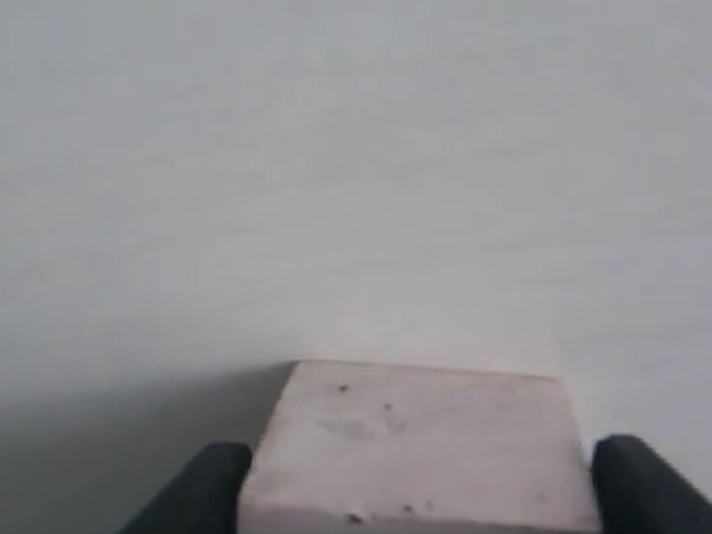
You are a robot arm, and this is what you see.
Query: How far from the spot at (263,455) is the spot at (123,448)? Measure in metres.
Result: 0.04 metres
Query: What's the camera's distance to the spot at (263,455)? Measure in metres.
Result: 0.11 metres
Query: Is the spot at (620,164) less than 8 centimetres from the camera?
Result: no
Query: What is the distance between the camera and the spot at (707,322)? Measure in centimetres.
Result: 13 centimetres
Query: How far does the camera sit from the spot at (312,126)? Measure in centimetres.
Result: 13 centimetres
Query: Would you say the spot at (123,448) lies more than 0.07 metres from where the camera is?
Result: yes
